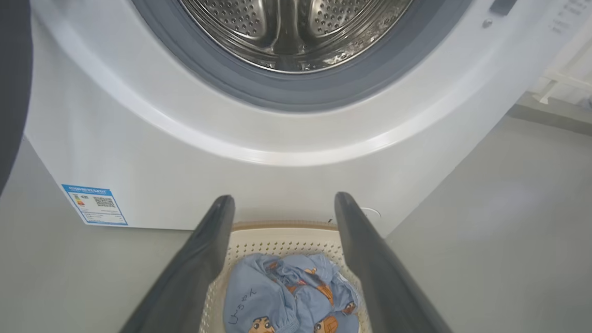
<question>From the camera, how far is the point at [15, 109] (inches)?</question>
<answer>6.5 in.</answer>
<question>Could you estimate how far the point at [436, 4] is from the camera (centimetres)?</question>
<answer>Around 23.4 cm.</answer>
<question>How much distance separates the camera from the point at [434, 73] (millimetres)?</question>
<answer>It's about 279 mm away.</answer>
